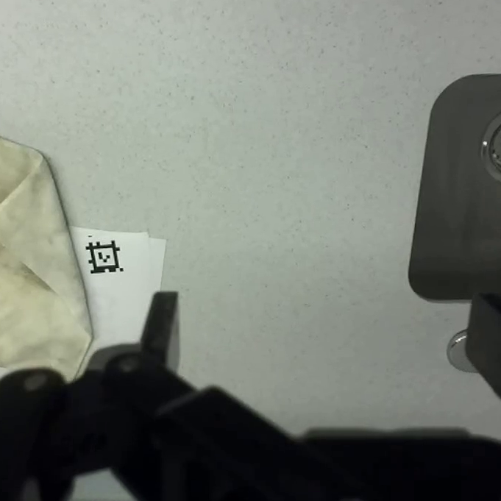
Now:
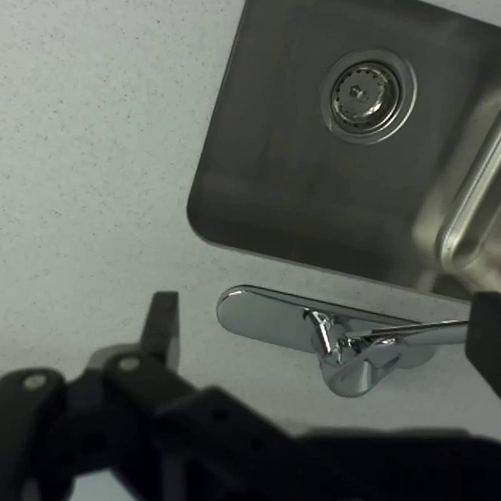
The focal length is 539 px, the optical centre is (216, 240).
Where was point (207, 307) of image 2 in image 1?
[438, 354]
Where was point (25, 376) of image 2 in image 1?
on the gripper
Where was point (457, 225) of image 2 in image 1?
out of view
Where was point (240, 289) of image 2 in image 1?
[466, 333]
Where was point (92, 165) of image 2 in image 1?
[329, 262]
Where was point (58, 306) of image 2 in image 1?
[315, 378]
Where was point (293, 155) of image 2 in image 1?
[467, 207]
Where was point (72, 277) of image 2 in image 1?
[323, 352]
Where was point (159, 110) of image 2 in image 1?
[375, 209]
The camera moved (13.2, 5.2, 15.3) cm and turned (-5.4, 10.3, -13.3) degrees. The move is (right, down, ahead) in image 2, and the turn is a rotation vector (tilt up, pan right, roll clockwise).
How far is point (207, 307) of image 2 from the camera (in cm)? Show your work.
Same point in image 1: (438, 354)
Lens distortion: small
Without the rotation = (438, 354) rotated by (5.4, -10.3, 13.3) degrees = (306, 332)
Parallax in x = 306 − 207 = 99 px
Pixels from centre = 306 − 216 = 90 px
Depth = (focal length × move right − pixels from centre × move ahead) ÷ parallax = (539 × 13.2 − 90 × 15.3) ÷ 99 = (7114.8 − 1377) ÷ 99 = 5737.8 ÷ 99 = 58.0 cm
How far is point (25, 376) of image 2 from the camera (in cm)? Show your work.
Same point in image 1: it moves with the camera, so can't triangulate
Depth by eye ≈ 10.8 cm
